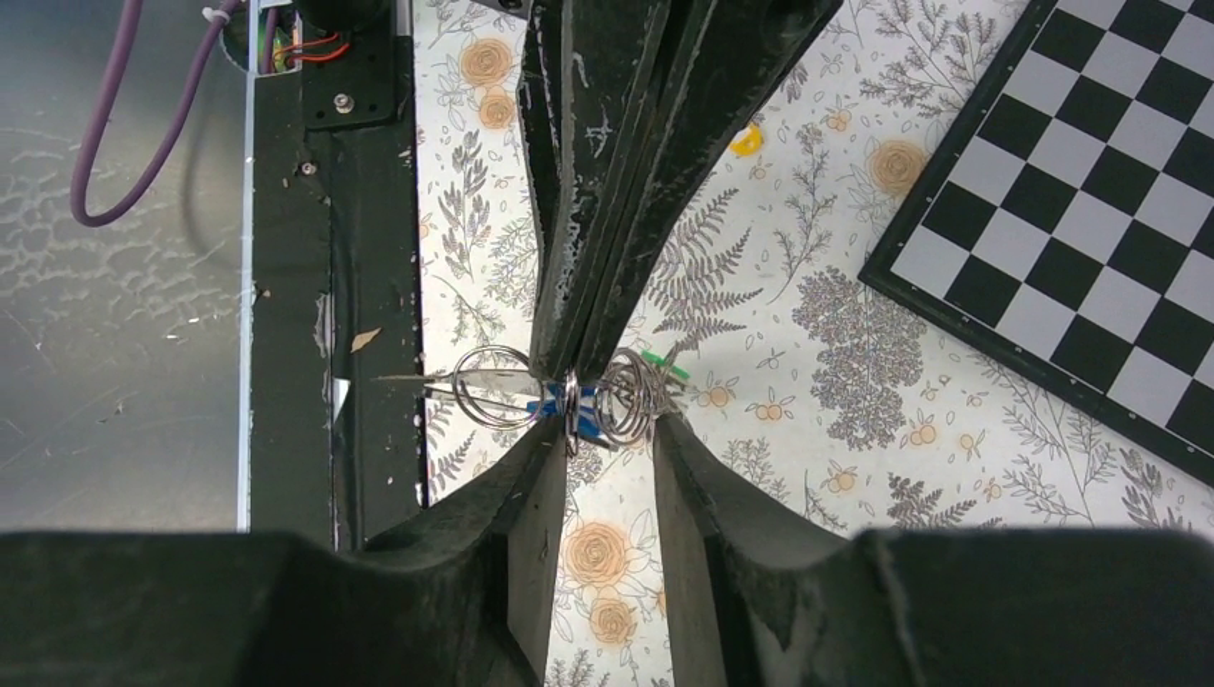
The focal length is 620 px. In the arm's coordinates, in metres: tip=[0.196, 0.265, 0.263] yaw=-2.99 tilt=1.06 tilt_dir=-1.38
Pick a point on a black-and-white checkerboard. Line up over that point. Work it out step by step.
Black-and-white checkerboard: at (1042, 251)
Where the gripper would land: (647, 450)
Gap right in the picture ~ 0.249 m
Gap up in the picture ~ 0.119 m
Picture right, in the arm's axes = (cos(yaw), sin(yaw)) = (cos(-2.99), sin(-2.99)) = (-0.989, -0.151)
Picture up, in the arm's axes = (-sin(yaw), cos(yaw)) = (0.151, -0.989)
Move = gap right * picture right + gap up * picture up = 0.249 * (-0.989, -0.151) + 0.119 * (0.151, -0.989) = (-0.228, -0.155) m
New position = tip + move = (0.196, 0.265) + (-0.228, -0.155) = (-0.032, 0.110) m
Distance to move = sqrt((-0.228)**2 + (-0.155)**2) = 0.276 m
Lined up before the move (within 0.02 m)? 0.276 >= 0.02, so no
